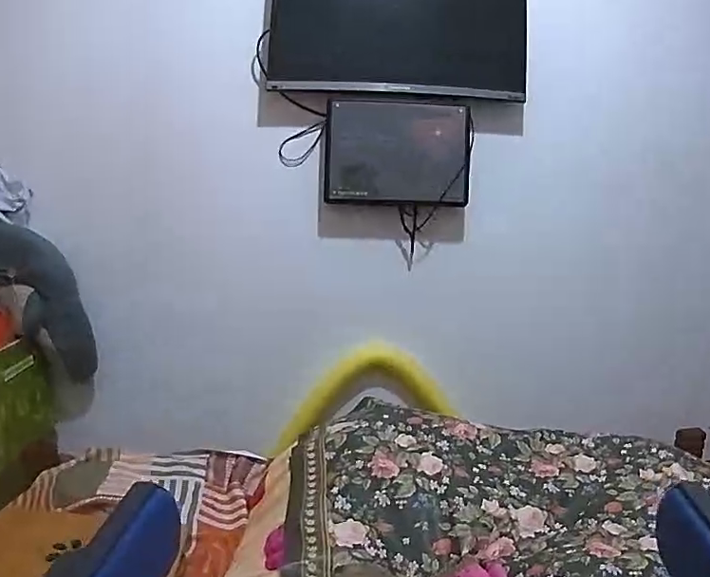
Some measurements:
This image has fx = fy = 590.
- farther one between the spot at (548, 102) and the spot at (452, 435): the spot at (548, 102)
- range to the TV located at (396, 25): 1.52 meters
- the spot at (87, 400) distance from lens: 1.70 meters
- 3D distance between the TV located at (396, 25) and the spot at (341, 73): 0.21 meters
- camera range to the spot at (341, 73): 1.53 meters
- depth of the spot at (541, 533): 0.73 meters
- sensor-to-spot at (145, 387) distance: 1.70 meters
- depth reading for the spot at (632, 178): 1.68 meters
